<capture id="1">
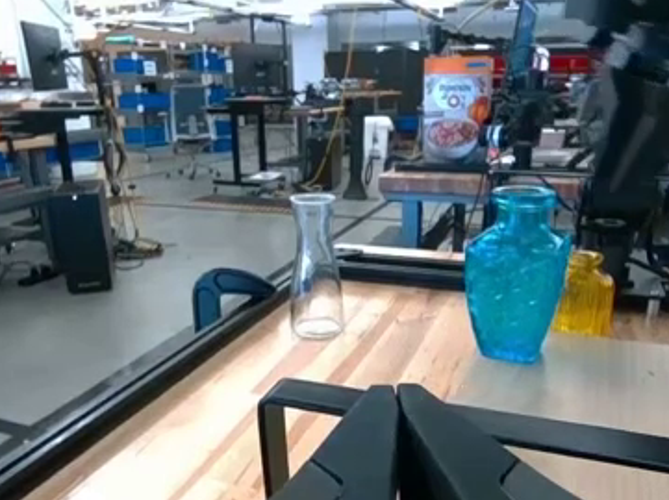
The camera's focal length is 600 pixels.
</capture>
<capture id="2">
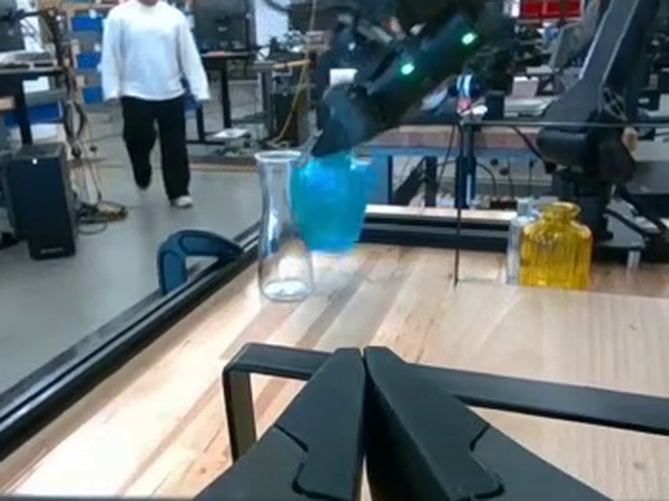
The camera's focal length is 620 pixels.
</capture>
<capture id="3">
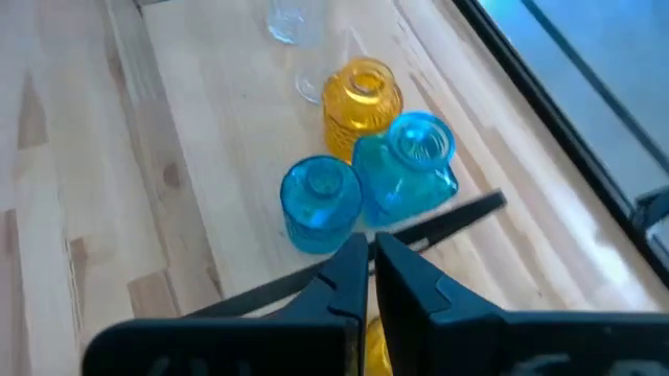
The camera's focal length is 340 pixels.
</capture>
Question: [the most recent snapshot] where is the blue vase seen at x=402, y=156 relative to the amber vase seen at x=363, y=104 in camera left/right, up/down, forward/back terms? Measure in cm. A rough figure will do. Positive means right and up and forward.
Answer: 2, -5, -5

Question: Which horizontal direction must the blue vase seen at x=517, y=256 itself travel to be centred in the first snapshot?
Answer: left

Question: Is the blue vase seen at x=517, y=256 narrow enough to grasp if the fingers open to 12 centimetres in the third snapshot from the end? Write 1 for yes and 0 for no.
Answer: 1

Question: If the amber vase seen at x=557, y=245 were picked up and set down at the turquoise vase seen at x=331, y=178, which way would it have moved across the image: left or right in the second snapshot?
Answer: left

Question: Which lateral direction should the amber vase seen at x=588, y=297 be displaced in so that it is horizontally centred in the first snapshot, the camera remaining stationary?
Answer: left

